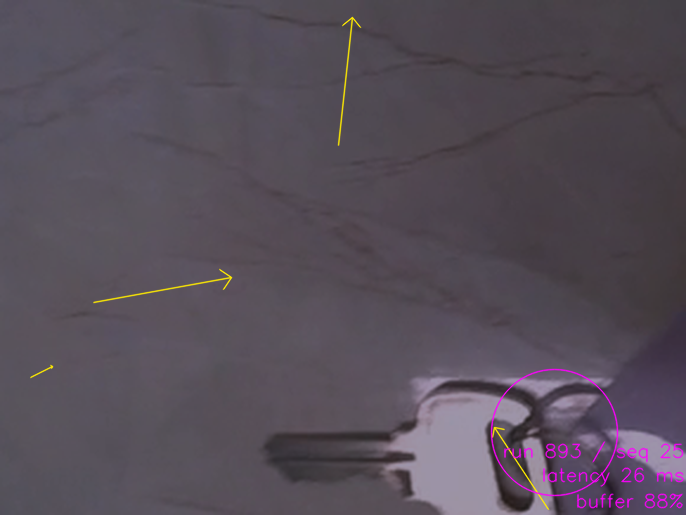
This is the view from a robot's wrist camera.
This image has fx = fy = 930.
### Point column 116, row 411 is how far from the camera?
179 mm

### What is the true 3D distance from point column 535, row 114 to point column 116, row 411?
103 mm

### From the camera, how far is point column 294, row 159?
137 mm

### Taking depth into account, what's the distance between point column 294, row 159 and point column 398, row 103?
20 mm

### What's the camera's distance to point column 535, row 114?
113 mm

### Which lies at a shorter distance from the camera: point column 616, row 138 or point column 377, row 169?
point column 616, row 138

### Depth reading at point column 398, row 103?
124 mm

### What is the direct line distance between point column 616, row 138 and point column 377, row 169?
35 mm

